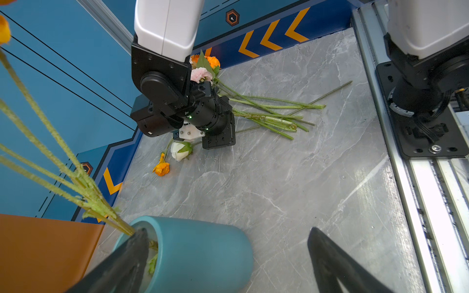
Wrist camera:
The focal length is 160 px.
Fingertips: closer than 8 inches to the teal vase near [198, 251]? Reply YES or NO. YES
Fingertips: closer than 10 inches to the orange bloom near [161, 168]? Reply YES or NO. NO
Fingertips: closer than 10 inches to the white bloom near [179, 149]? Reply YES or NO. NO
